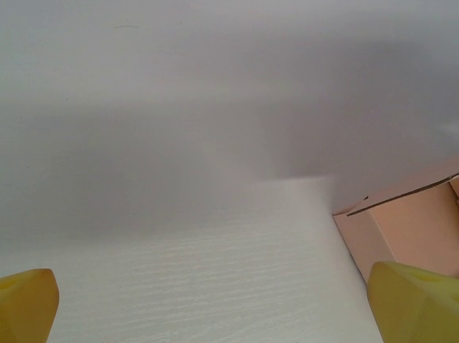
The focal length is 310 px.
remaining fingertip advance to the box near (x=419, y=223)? 150 millimetres
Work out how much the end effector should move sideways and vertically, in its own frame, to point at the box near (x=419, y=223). 181 millimetres to the right, 87 millimetres down
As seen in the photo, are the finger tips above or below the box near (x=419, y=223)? below
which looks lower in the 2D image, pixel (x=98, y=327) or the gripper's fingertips pixel (x=98, y=327)
